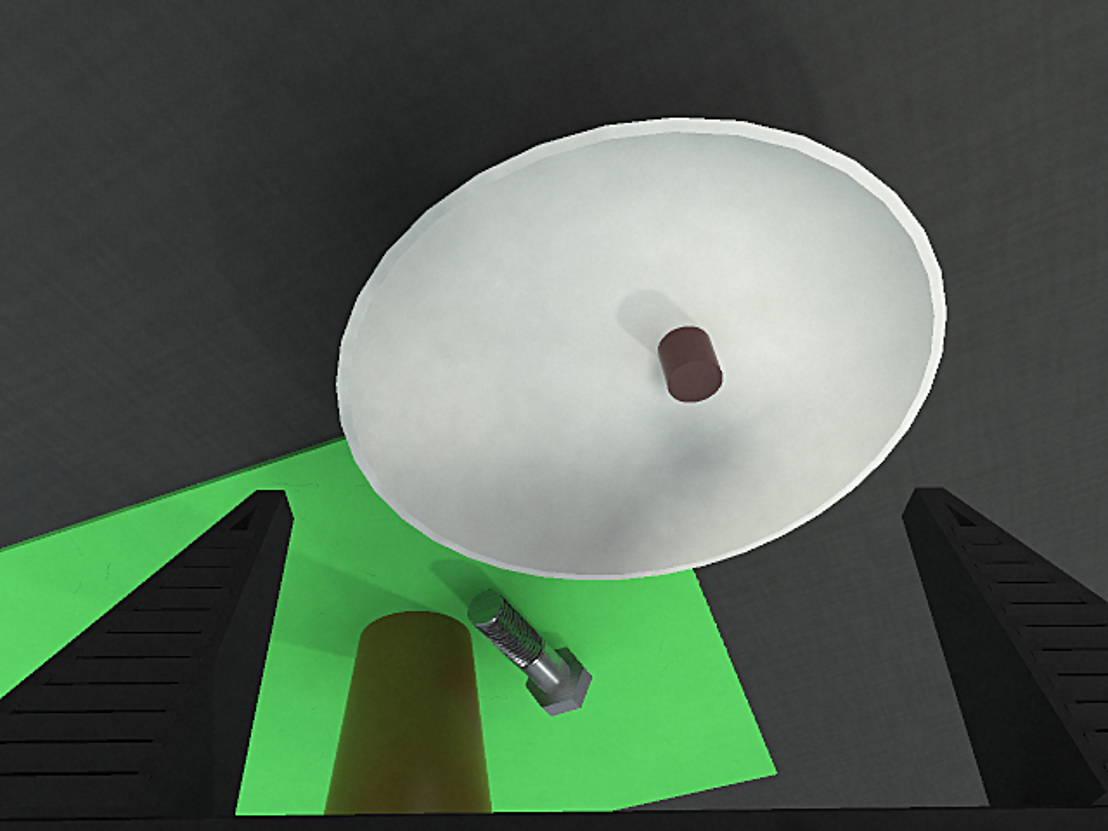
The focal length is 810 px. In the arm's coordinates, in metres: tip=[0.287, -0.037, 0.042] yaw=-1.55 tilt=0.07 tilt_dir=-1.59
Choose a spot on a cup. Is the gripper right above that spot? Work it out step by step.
Cup: pixel (411, 722)
Spot straight below the gripper: (550, 196)
Gap right in the picture ≈ -0.052 m
Gap up in the picture ≈ -0.188 m
Picture right, in the arm's axes = (cos(yaw), sin(yaw)) = (cos(-1.55), sin(-1.55)) = (0.021, -1.000)
Picture up, in the arm's axes = (-sin(yaw), cos(yaw)) = (1.000, 0.021)
Move = gap right × picture right + gap up × picture up = -0.052 × (0.021, -1.000) + (-0.188) × (1.000, 0.021) = (-0.189, 0.048) m
Goal = tip + move = (0.287, -0.037) + (-0.189, 0.048) = (0.098, 0.011) m
Distance to move = √((-0.189)² + 0.048²) = 0.195 m
Lined up (within 0.02 m)? 0.195 ≥ 0.02, so no
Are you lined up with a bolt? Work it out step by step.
Bolt: pixel (532, 655)
Spot straight below the gripper: (550, 196)
Gap right in the picture ≈ -0.006 m
Gap up in the picture ≈ -0.203 m
Picture right, in the arm's axes = (cos(yaw), sin(yaw)) = (cos(-1.55), sin(-1.55)) = (0.021, -1.000)
Picture up, in the arm's axes = (-sin(yaw), cos(yaw)) = (1.000, 0.021)
Move = gap right × picture right + gap up × picture up = -0.006 × (0.021, -1.000) + (-0.203) × (1.000, 0.021) = (-0.203, 0.002) m
Goal = tip + move = (0.287, -0.037) + (-0.203, 0.002) = (0.084, -0.035) m
Distance to move = √((-0.203)² + 0.002²) = 0.203 m
Lined up (within 0.02 m)? 0.203 ≥ 0.02, so no
